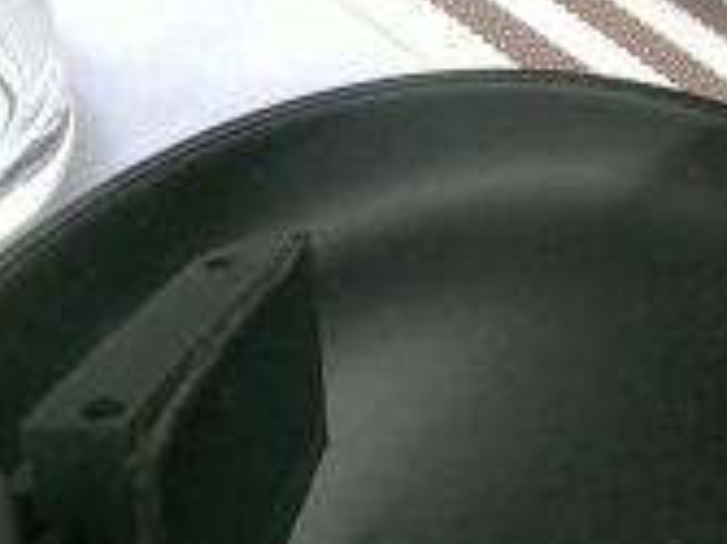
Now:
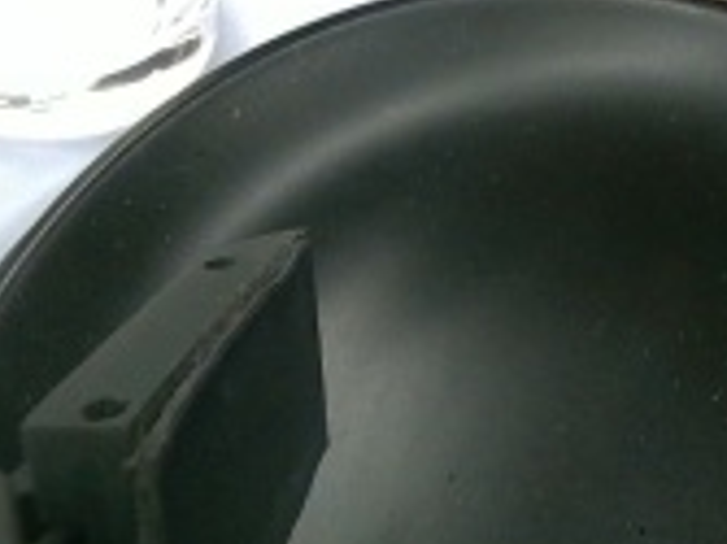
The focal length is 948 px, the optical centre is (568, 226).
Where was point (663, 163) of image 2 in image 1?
[586, 274]
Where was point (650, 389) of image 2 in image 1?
out of view
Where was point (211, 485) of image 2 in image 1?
on the gripper
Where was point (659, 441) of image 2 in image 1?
out of view
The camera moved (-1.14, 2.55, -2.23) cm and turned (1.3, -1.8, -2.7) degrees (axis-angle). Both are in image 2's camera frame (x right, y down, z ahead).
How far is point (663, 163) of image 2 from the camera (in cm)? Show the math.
Same point in image 1: (586, 274)
Lens distortion: small
Without the rotation = (586, 274) rotated by (-1.3, 1.8, 2.7) degrees = (613, 297)
Parallax in y = 297 - 163 = 134 px
Pixels from centre = 297 - 226 = 71 px
Depth = (focal length * move down - pixels from centre * move ahead) / parallax = (948 * 2.55 - 71 * (-2.23)) / 134 = (2417.4 - (-158.33)) / 134 = 2575.73 / 134 = 19.2 cm
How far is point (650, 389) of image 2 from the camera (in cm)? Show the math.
Same point in image 1: out of view, so can't triangulate
Depth by eye ≈ 16.9 cm
